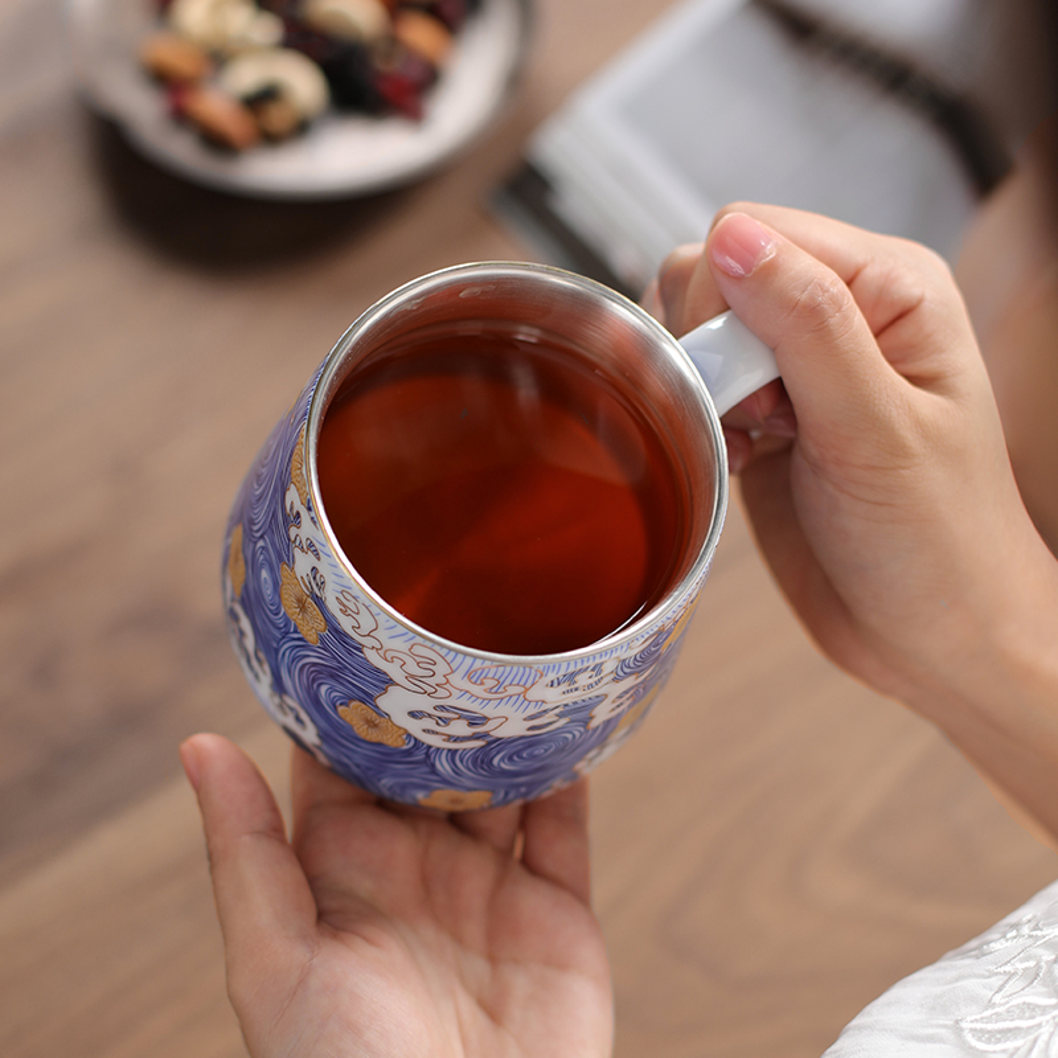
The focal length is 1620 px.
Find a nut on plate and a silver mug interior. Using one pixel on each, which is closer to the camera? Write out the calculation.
Nut on plate: at (278, 80), depth ≈ 44.7 cm
Silver mug interior: at (591, 341), depth ≈ 30.7 cm
Depths: 30.7 < 44.7
Closer: silver mug interior
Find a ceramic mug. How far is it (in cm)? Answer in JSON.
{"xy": [433, 679], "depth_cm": 26.3}
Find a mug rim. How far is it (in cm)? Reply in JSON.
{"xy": [622, 304], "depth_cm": 29.0}
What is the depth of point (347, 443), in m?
0.296
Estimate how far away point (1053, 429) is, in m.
0.420
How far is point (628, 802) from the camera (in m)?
0.414
